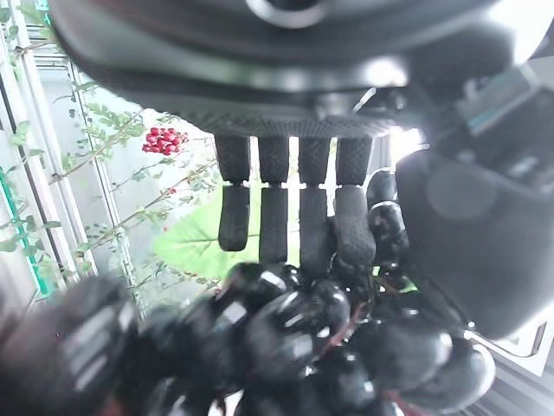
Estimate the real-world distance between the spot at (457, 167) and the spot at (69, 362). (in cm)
Straight line: 10.8 cm.

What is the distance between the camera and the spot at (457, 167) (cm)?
Roughly 6.1 cm from the viewpoint.

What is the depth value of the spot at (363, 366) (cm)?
The spot at (363, 366) sits about 8.5 cm away.

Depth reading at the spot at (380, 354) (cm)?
That's 8.5 cm.

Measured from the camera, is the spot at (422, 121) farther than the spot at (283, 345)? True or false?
False.

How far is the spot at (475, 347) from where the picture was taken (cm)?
Maybe 8.6 cm.

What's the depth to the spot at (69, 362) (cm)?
I'd say 6.8 cm.

